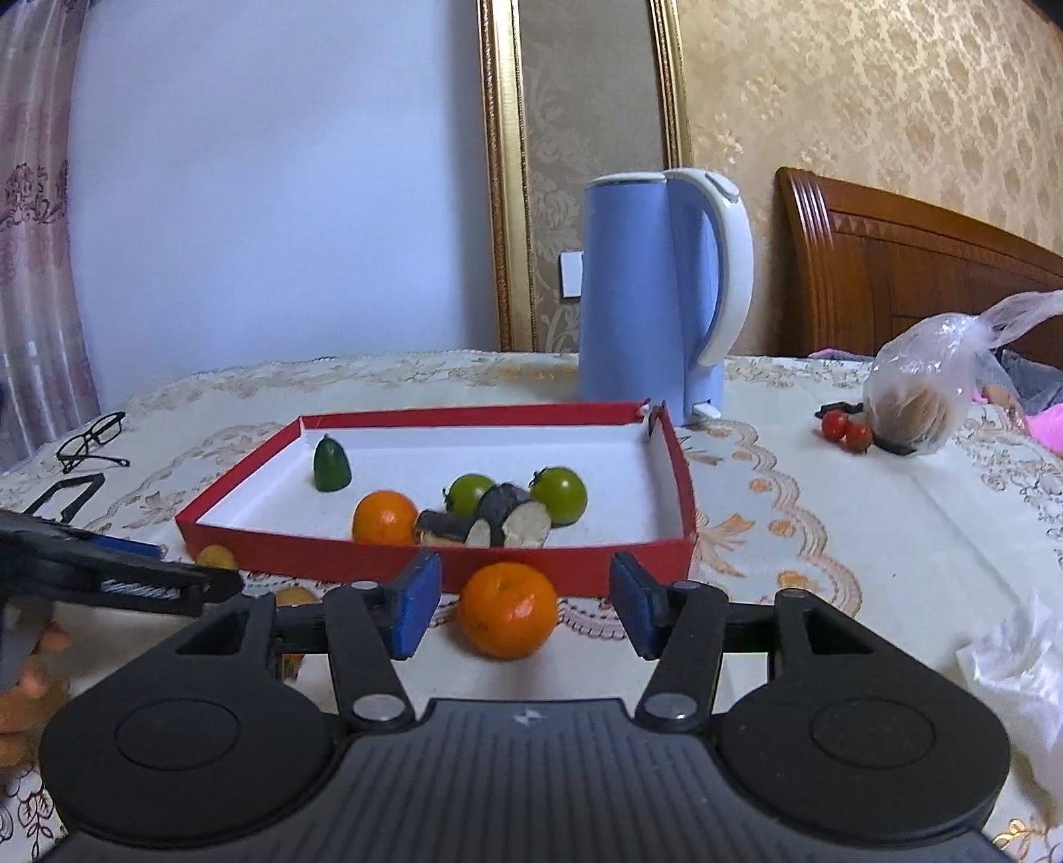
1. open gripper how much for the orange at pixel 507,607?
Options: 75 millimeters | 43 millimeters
43 millimeters
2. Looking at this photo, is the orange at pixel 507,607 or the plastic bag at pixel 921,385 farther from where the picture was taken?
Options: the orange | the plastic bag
the plastic bag
